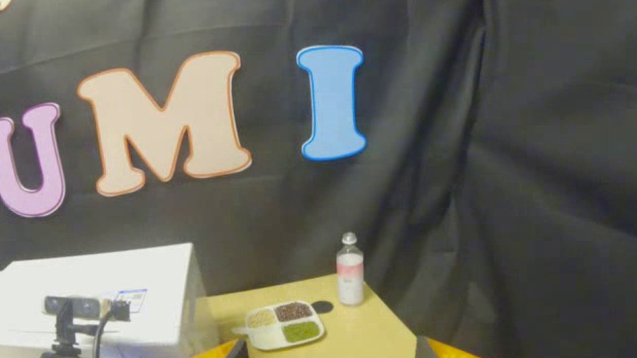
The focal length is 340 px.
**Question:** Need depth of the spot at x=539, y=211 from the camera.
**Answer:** 25.8 inches

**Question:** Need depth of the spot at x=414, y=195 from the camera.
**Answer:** 34.6 inches

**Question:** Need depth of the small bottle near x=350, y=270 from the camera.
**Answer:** 26.4 inches

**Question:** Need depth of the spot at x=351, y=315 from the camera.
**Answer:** 25.9 inches

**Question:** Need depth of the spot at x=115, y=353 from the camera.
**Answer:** 10.4 inches

